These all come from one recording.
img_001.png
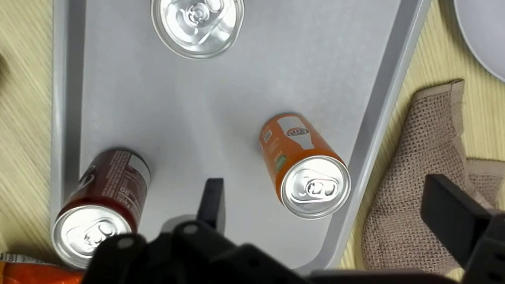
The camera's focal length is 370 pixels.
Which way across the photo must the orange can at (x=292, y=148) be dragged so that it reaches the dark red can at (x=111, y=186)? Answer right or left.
left
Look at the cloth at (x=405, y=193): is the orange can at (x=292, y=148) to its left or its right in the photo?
left
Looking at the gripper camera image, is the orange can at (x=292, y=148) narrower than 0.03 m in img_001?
No.
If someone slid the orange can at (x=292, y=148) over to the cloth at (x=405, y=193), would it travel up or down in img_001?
down
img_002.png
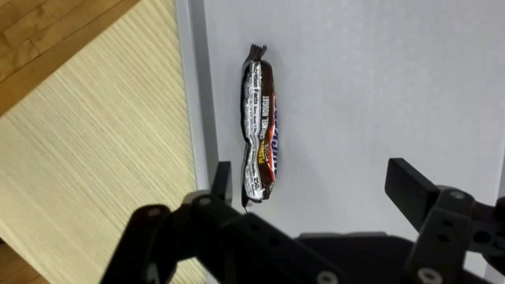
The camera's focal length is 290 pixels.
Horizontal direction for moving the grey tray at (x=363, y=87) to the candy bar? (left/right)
left
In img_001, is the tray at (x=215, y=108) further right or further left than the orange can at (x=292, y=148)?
left
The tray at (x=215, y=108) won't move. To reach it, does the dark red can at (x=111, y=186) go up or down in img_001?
up
